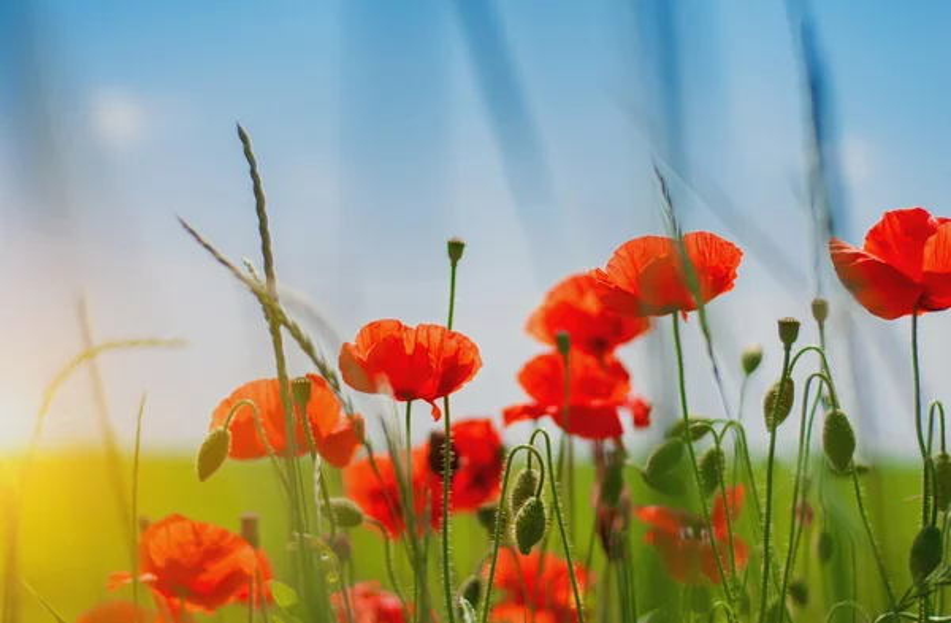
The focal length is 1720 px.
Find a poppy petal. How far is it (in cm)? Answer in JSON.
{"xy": [874, 281], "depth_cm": 83.0}
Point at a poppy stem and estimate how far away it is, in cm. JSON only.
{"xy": [693, 454], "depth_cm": 72.2}
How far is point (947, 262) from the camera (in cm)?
84.7
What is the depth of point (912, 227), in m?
0.87
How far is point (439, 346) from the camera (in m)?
0.87
